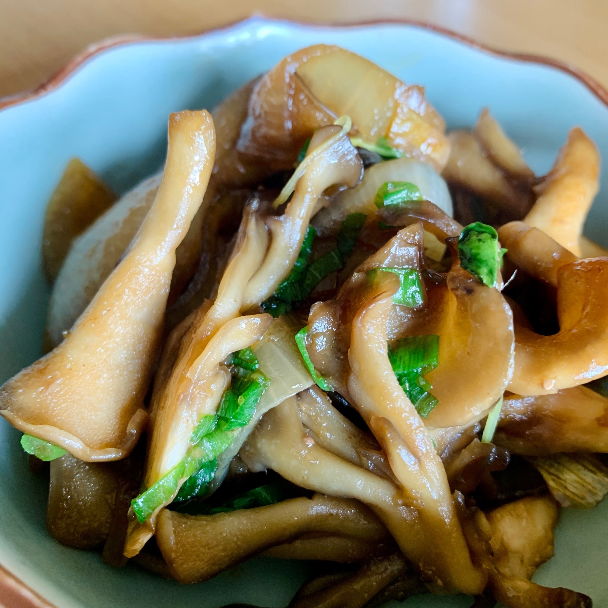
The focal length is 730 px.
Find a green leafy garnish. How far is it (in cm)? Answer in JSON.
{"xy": [209, 438], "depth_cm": 10.8}
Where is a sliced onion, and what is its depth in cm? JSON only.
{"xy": [280, 386], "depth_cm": 10.9}
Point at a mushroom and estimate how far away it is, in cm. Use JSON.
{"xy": [225, 310], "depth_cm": 10.9}
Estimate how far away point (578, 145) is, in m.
0.148
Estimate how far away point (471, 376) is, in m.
0.106
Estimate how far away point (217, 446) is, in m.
0.109
